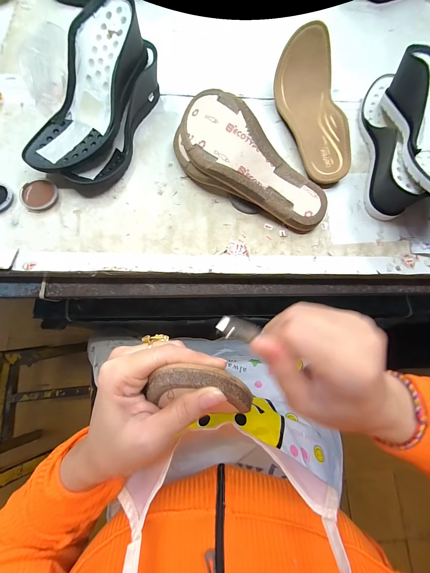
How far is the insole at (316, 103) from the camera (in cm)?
34.2
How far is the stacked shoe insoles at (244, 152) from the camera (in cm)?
29.6
